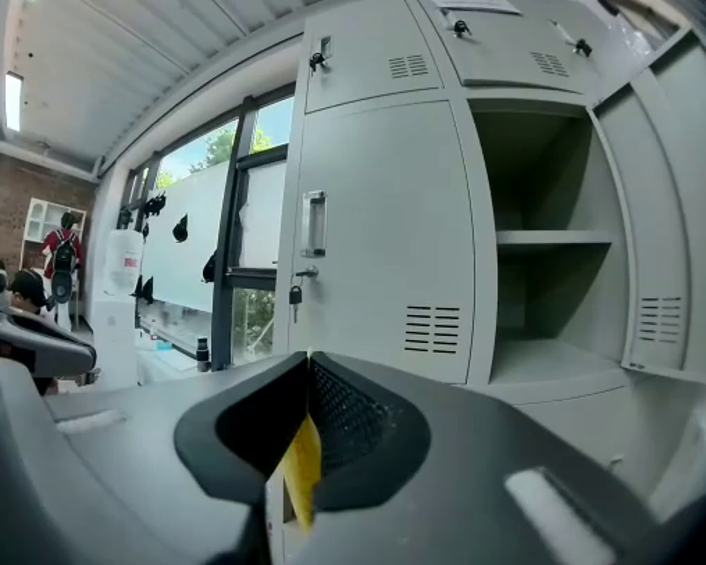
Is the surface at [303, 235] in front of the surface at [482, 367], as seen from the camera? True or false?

false

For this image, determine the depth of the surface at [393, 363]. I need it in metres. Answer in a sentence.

I'd say 0.281 m.

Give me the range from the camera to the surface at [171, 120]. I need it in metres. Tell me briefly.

Around 1.203 m.

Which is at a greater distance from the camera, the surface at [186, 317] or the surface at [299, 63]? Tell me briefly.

Looks like the surface at [186, 317].

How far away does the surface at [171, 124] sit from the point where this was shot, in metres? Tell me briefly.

1.255 m or so.

